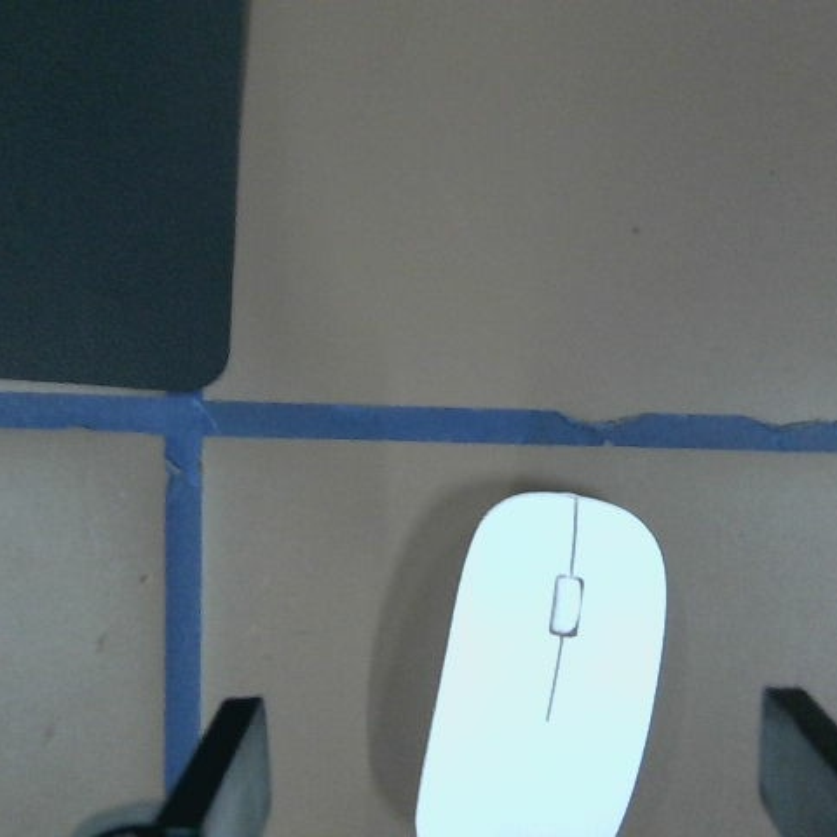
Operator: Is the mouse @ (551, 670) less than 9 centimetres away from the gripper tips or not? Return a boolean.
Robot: true
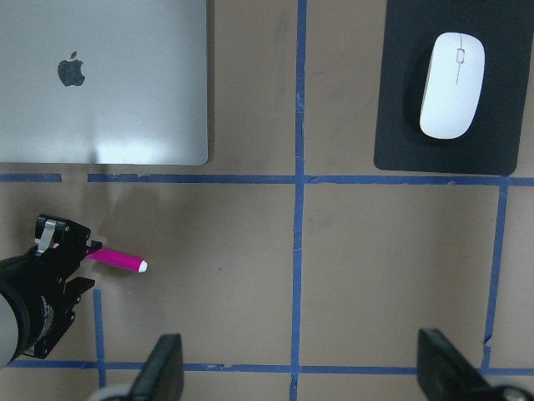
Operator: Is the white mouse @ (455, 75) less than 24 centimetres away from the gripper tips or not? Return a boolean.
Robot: false
